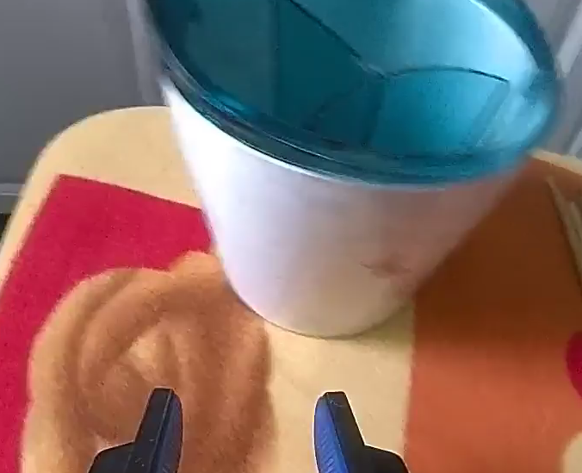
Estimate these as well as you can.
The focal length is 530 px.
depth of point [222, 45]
Approximately 16.0 cm.

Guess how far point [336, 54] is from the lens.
Roughly 18.7 cm from the viewpoint.

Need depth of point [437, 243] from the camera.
It's 14.9 cm away.

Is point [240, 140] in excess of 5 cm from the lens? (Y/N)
Y.

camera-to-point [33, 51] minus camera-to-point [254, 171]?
38.6 cm more distance.

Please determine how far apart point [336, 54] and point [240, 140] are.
That's roughly 8.9 cm.

